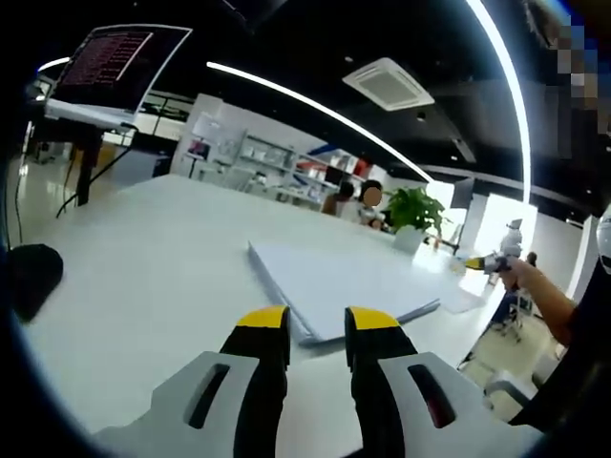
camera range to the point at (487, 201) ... 4.08m
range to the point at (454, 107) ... 2.08m
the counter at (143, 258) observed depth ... 0.17m
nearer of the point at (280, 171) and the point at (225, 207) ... The point at (225, 207)
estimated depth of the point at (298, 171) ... 5.48m
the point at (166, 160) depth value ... 3.67m
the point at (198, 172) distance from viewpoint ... 2.69m
